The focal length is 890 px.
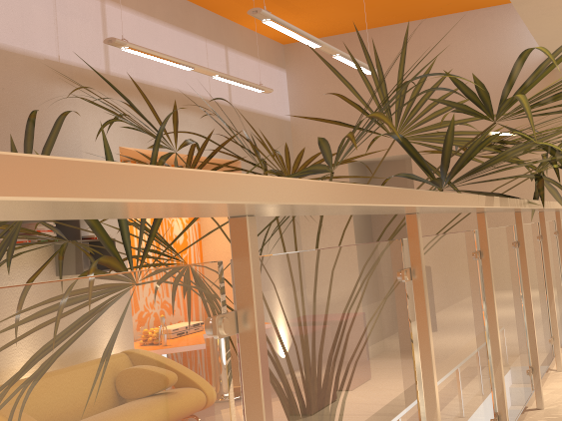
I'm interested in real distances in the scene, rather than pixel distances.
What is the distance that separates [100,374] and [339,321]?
31.1 inches

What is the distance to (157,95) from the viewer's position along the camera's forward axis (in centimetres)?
862

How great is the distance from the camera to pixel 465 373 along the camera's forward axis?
2676 millimetres

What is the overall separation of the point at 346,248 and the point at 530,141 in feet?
3.21

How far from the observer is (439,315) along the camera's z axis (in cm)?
243

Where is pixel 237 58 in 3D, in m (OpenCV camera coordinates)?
(-0.53, -1.83, 10.53)

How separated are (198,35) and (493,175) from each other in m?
4.08

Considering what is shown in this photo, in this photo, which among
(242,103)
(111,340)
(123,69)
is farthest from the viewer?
(242,103)

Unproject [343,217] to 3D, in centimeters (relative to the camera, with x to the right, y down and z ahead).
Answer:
(83, 9, 1174)

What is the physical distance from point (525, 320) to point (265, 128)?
7.37 metres

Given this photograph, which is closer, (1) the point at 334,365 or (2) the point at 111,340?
(2) the point at 111,340

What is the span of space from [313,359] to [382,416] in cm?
41

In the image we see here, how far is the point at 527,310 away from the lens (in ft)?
13.1

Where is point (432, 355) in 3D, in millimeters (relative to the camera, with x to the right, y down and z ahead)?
(360, 344, 2146)

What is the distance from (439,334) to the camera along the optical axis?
2410 mm

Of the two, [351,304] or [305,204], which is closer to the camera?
[305,204]

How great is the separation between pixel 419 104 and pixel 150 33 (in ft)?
17.2

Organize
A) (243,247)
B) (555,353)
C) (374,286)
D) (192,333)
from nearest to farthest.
(192,333), (243,247), (374,286), (555,353)

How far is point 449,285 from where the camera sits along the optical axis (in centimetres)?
260

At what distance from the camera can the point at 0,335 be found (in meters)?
0.78

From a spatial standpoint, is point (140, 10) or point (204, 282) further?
point (140, 10)

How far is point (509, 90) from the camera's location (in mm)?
2557

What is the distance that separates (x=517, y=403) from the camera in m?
3.55
